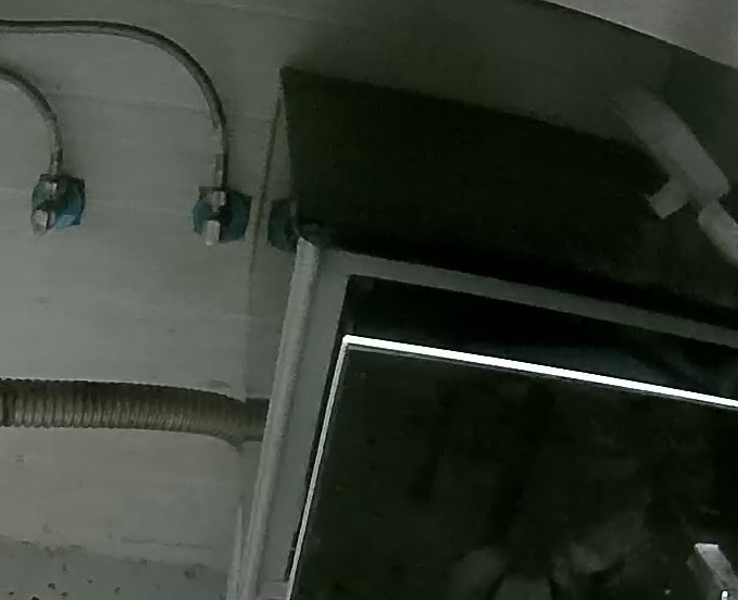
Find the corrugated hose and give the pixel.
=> (7, 400)
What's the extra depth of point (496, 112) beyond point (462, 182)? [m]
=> 0.284m
